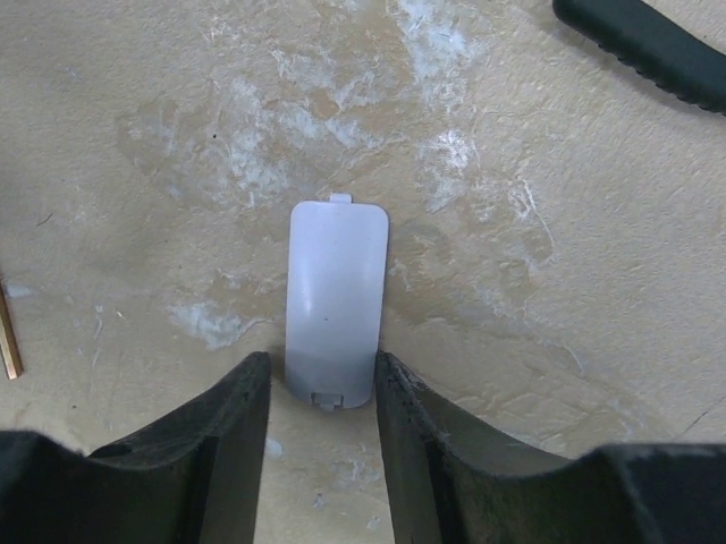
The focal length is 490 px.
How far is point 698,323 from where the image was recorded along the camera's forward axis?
0.148 meters

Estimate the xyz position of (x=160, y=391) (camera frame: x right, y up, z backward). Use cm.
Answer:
(-6.7, -4.0, -15.8)

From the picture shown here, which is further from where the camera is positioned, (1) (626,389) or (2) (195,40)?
(1) (626,389)

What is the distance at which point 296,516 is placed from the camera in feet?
0.562

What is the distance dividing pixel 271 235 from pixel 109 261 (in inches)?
2.03

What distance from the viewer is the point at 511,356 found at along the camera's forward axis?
15.2cm

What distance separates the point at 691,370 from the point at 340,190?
4.61 inches

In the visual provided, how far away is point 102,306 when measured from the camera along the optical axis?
0.149 m

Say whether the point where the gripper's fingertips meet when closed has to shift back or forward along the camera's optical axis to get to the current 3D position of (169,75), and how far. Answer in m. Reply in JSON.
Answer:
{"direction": "back", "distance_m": 0.018}

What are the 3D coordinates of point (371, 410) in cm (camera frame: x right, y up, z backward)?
(0.2, -4.5, -15.8)

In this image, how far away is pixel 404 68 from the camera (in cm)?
12.9

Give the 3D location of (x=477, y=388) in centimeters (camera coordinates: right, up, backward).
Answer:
(3.5, -3.6, -15.5)

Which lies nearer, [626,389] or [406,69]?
[406,69]

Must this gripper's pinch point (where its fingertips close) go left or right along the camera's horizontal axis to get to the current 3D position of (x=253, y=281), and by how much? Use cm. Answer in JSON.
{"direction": "left", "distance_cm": 2.0}

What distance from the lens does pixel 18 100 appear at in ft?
0.432

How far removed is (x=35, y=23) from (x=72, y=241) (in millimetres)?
60

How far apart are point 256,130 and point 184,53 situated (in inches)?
1.08

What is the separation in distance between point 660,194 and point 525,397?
0.227 feet

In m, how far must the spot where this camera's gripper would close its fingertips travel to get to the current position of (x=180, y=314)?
0.047

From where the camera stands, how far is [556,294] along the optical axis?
0.479 feet

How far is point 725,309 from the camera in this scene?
14.7 centimetres

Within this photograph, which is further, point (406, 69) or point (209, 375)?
point (209, 375)

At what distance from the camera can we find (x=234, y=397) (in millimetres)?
100

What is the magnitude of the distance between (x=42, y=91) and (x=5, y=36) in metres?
0.016

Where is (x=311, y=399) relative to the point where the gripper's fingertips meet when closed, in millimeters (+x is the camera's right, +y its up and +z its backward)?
(-4, -13, -10)
